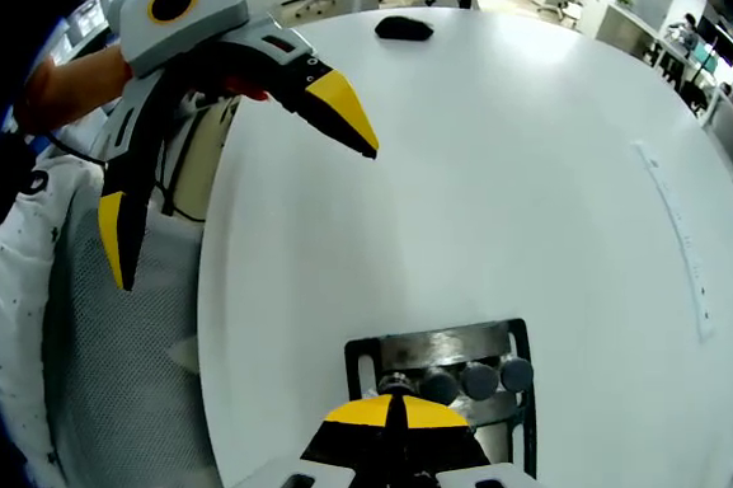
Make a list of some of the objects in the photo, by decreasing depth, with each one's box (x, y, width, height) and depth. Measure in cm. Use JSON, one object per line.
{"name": "dark grey cylinder", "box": [377, 372, 38, 23], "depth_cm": 13.0}
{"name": "dark grey cylinder", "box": [501, 357, 33, 36], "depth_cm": 12.4}
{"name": "dark grey cylinder", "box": [418, 367, 41, 38], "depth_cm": 12.4}
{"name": "dark grey cylinder", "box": [461, 362, 38, 38], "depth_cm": 12.4}

